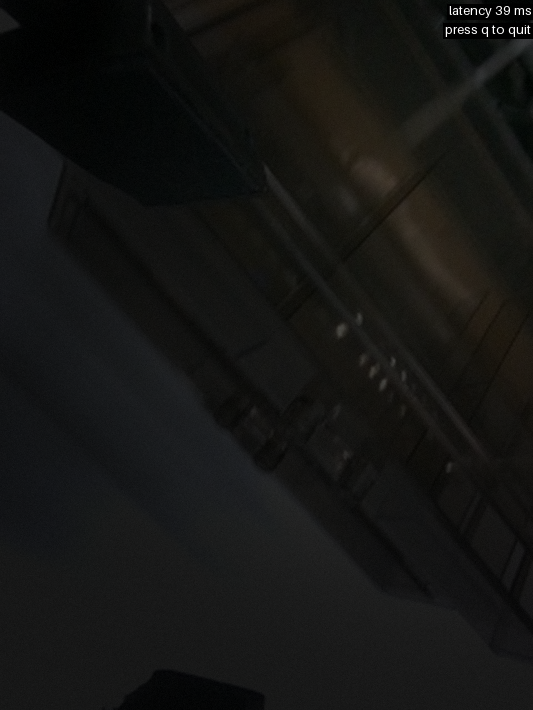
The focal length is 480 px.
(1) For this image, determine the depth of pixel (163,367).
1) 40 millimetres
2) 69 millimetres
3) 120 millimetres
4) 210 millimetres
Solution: 4
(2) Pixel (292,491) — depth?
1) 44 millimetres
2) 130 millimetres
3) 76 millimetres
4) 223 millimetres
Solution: 4
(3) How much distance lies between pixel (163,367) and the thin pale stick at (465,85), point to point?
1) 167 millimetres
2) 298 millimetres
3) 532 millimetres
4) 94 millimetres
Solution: 1
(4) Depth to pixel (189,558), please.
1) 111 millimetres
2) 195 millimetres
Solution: 2
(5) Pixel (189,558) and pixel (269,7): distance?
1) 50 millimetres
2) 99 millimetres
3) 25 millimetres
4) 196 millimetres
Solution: 4
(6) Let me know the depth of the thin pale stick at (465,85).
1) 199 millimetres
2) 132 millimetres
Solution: 1
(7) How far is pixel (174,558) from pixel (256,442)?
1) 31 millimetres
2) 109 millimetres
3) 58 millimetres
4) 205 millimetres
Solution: 3
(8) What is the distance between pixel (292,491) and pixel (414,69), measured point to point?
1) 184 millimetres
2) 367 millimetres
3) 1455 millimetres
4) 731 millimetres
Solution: 1
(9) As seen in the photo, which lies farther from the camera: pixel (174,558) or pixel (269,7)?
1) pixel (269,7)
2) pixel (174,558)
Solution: 2
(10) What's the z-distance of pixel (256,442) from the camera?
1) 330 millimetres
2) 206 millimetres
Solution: 2
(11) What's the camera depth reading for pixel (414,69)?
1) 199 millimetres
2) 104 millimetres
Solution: 1
